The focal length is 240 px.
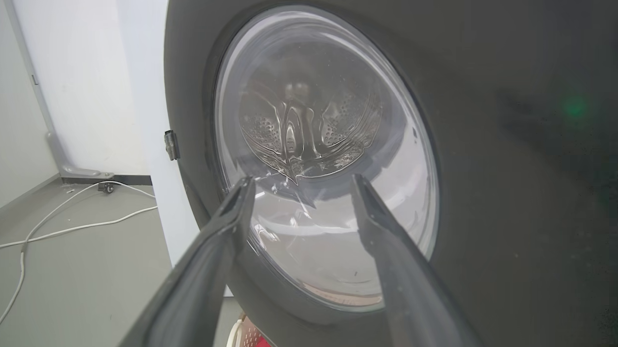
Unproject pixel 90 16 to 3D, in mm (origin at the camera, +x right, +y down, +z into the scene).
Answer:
(-737, -529, 754)

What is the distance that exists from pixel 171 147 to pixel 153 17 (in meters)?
0.19

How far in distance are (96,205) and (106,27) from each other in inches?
26.56

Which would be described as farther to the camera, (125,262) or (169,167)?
(125,262)

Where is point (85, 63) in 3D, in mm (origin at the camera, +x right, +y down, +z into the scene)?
(-809, -397, 820)

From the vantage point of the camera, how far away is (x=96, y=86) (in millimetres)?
862

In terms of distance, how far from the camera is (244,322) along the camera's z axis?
0.45 metres

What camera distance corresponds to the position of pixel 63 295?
60.9cm

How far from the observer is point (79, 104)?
2.907 ft

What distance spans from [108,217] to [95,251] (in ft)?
0.60

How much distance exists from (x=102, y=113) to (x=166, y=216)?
29.50 inches

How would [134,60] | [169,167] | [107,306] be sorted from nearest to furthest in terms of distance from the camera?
[134,60] < [169,167] < [107,306]

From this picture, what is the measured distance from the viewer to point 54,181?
99.8 cm

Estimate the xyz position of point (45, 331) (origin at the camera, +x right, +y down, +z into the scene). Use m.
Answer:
(-0.621, 0.373, 0.525)

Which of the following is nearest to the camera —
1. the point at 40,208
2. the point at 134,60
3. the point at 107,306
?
the point at 134,60

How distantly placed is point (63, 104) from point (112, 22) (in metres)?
0.40

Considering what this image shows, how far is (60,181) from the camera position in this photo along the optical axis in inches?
40.03

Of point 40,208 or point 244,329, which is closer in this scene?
point 244,329

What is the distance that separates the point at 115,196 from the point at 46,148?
0.32 m

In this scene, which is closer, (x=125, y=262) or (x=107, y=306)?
(x=107, y=306)

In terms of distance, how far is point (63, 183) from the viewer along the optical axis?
1034 millimetres

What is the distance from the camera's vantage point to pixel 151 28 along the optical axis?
0.33 metres

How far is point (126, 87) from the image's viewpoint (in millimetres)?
871
